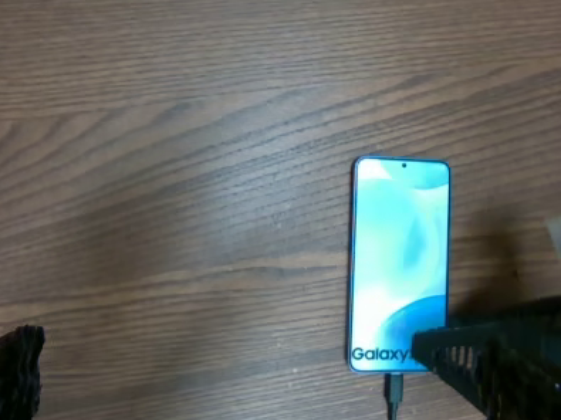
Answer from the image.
Prompt: What is the depth value of the phone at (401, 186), in cm?
Response: 34.0 cm

Prompt: You're trying to reach the phone. Move left or right?
Response: right

